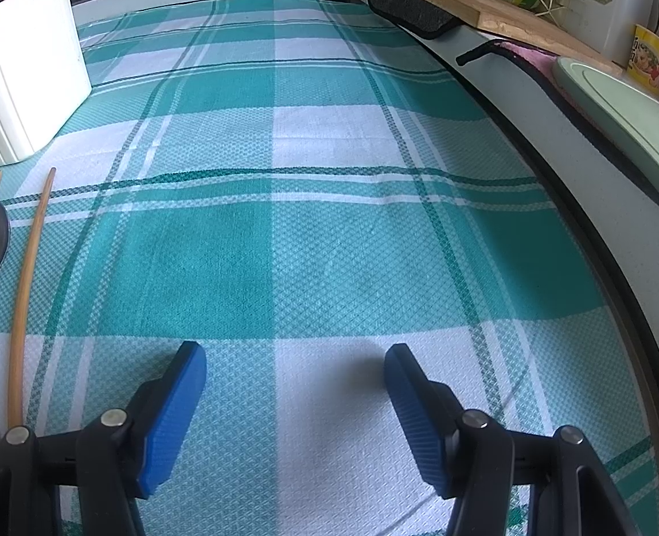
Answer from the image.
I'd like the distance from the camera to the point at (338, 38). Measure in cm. ~34.7 cm.
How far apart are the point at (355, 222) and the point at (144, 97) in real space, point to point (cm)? ~21.2 cm.
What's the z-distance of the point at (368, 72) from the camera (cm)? ~28.4 cm.
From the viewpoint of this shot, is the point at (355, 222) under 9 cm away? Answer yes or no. No.
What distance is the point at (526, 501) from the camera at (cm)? ~9.4 cm.
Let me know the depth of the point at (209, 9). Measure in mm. ~436 mm.
